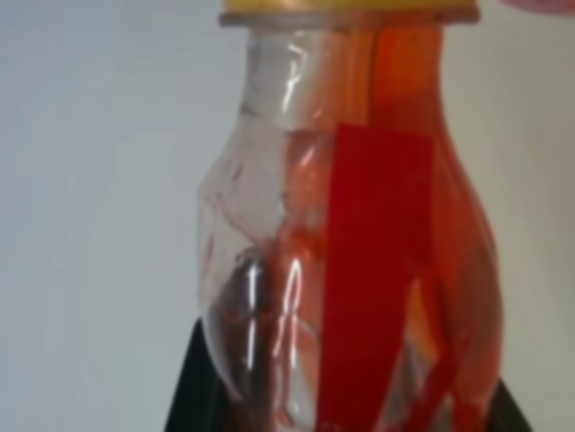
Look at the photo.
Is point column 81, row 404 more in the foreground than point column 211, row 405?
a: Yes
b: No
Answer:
b
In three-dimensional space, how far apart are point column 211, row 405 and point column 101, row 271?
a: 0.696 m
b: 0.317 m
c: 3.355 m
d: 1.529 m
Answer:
b
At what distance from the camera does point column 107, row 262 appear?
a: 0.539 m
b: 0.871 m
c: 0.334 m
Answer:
c
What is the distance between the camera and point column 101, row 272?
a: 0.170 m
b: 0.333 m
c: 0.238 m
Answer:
b
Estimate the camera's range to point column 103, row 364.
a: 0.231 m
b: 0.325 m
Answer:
b
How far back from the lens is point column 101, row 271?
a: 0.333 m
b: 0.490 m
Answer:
a
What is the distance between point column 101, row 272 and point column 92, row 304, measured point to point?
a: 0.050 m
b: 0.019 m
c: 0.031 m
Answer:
c
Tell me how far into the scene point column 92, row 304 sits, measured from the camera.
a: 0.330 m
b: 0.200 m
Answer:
a
